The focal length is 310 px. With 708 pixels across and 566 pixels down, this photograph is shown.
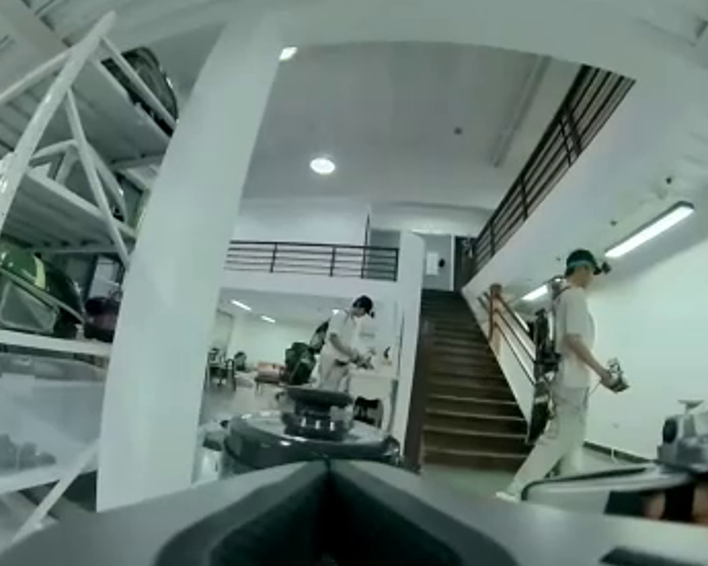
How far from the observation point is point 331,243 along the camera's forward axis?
7541 mm

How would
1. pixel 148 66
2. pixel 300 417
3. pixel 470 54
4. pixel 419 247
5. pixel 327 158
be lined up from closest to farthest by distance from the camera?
pixel 300 417, pixel 148 66, pixel 419 247, pixel 470 54, pixel 327 158

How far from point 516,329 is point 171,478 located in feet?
13.960

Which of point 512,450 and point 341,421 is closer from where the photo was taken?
point 341,421

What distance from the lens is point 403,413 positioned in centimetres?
251.9

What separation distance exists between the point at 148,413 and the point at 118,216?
760mm

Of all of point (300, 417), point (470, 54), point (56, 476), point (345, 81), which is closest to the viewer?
point (300, 417)

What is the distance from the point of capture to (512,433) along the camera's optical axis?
280.7 cm

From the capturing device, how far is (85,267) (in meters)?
5.200

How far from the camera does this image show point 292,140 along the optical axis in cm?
662.8

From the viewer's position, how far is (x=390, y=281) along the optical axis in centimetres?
707.3

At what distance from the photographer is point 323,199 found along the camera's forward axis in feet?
25.771

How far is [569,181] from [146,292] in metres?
3.475

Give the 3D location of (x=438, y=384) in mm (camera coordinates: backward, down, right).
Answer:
(-3679, 1251, 1065)

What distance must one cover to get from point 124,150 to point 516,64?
18.667 feet

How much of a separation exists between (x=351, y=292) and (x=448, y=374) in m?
3.542

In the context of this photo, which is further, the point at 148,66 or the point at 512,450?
the point at 512,450

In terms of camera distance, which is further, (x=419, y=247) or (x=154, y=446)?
(x=419, y=247)

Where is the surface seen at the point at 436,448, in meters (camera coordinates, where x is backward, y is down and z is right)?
(-2.644, 1.542, 0.803)

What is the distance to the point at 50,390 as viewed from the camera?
0.653 metres

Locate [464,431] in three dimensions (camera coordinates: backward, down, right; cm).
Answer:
(-284.1, 147.8, 114.6)

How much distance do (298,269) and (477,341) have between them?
4.382 meters

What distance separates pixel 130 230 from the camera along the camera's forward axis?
0.917m
